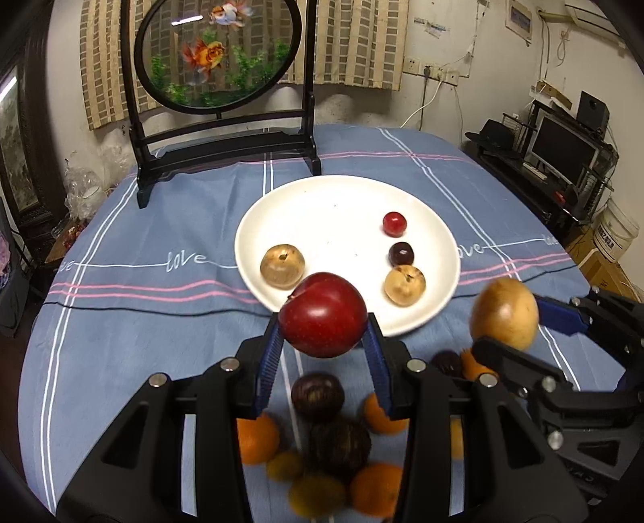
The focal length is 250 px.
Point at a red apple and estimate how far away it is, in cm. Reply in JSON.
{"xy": [324, 314], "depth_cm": 9.5}
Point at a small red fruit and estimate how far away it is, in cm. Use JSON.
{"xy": [393, 223], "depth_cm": 29.9}
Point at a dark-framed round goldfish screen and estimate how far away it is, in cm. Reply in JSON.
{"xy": [217, 56], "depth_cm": 29.7}
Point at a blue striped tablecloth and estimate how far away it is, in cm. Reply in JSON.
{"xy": [141, 322], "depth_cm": 20.7}
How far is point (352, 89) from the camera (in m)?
0.931
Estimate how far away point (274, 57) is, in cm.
32.8
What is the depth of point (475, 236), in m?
0.321
